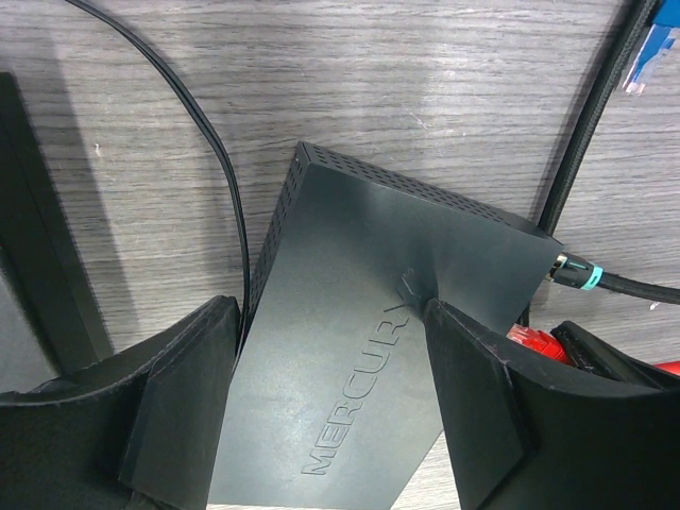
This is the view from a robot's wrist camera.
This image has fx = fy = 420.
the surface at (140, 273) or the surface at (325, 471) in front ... The surface at (140, 273).
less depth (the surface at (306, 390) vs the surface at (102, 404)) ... The surface at (102, 404).
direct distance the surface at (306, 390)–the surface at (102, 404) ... 10.3 centimetres.
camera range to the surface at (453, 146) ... 14.8 centimetres.
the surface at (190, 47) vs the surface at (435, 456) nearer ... The surface at (190, 47).
